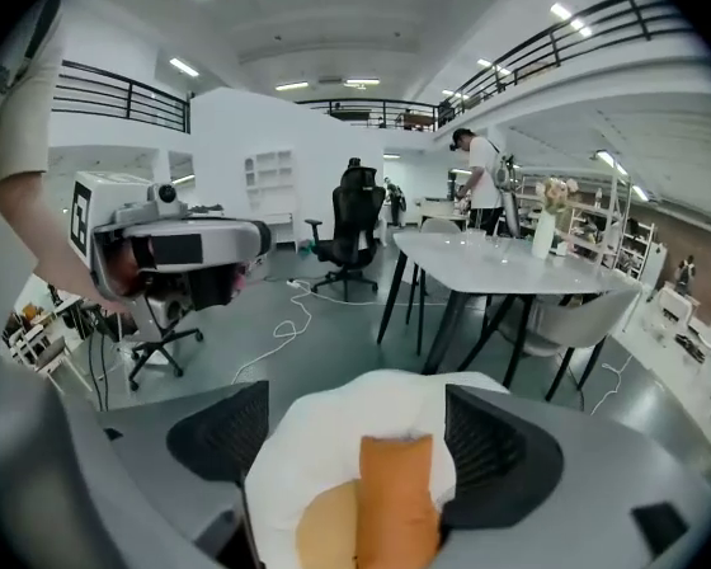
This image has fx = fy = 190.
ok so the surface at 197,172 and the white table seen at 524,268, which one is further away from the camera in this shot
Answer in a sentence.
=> Comparing the white table seen at 524,268 and the surface at 197,172, the more distant object is the surface at 197,172.
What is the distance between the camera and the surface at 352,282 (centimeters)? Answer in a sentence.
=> The estimated depth of the surface at 352,282 from the camera is 211.5 cm.
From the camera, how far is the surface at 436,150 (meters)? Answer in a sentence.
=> The depth of the surface at 436,150 is 4.351 m.
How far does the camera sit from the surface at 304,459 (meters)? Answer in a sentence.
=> The surface at 304,459 appears at a camera distance of 0.387 m.
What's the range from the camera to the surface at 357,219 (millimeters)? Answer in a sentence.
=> Seen from the camera, the surface at 357,219 lies at a depth of 1490 mm.
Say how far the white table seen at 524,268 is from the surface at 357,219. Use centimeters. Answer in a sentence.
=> The distance separating the white table seen at 524,268 and the surface at 357,219 is roughly 122.7 cm.
